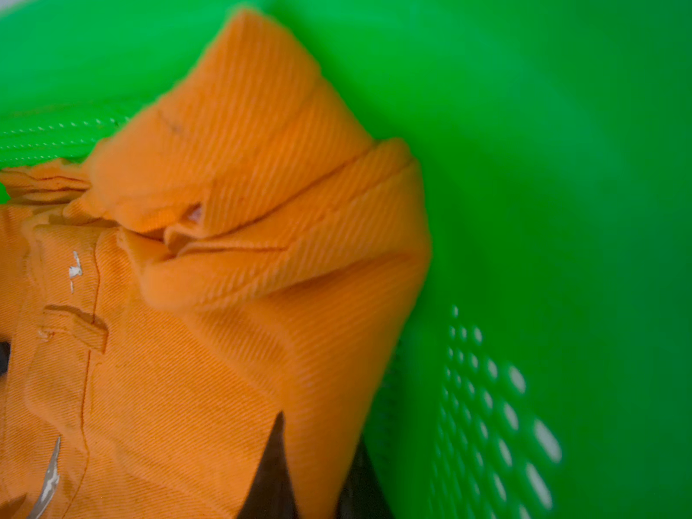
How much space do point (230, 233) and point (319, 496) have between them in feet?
0.194

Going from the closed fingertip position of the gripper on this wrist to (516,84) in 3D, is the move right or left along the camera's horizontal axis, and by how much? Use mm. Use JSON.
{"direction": "right", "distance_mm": 37}

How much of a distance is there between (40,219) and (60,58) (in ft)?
0.332

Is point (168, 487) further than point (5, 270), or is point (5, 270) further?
point (5, 270)

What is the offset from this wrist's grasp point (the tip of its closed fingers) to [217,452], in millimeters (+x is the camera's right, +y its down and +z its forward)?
(-45, 24, 21)

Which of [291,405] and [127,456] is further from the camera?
[127,456]

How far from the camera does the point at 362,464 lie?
70mm

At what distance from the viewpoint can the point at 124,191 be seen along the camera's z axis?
0.076 meters

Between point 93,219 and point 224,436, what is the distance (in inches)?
4.35

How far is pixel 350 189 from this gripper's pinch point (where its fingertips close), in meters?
0.072

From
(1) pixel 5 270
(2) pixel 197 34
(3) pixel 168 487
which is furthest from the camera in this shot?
(1) pixel 5 270

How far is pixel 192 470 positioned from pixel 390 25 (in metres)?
0.157

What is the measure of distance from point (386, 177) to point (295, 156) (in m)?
0.021

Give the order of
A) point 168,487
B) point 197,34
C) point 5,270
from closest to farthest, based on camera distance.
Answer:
point 197,34 < point 168,487 < point 5,270

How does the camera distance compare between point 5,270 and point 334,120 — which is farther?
point 5,270

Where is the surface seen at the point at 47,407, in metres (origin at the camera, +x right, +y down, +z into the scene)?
(-0.147, 0.068, 0.129)

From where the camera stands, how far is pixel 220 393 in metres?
0.116

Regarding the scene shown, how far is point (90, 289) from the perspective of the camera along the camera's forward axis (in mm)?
124

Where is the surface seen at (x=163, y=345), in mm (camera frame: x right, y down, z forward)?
(-81, 35, 122)

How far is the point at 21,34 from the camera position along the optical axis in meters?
0.064

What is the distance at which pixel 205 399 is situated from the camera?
0.116 m

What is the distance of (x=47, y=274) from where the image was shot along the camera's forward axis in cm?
12.6

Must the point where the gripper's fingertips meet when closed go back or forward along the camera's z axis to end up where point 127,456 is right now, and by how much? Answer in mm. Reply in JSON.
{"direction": "forward", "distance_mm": 27}

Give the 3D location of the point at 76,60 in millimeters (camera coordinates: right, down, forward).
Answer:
(-71, -49, 70)

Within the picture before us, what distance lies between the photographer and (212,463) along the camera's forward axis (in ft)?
0.380

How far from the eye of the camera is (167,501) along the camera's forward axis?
12.2cm
